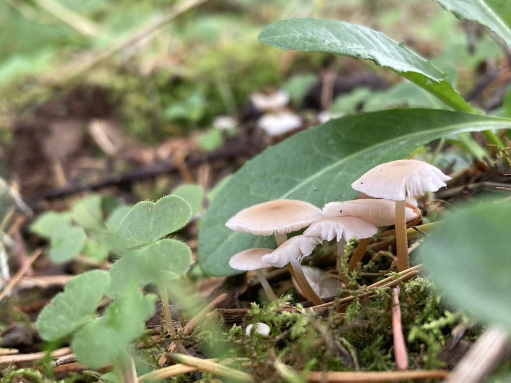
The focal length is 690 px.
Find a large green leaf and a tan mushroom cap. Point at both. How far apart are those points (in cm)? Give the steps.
Large green leaf: at (325, 167), depth ≈ 14.4 cm
Tan mushroom cap: at (368, 211), depth ≈ 12.4 cm
Difference across the image ≈ 1.0 cm
Depth difference = 14.4 - 12.4 = 2.0 cm
Total distance = √(difference across the image² + depth difference²) = √(1.0² + 2.0²) = 2.2 cm
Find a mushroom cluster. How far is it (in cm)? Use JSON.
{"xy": [340, 227], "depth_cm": 11.6}
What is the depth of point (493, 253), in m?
0.082
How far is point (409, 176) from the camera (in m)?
0.109
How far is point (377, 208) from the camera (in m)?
0.124
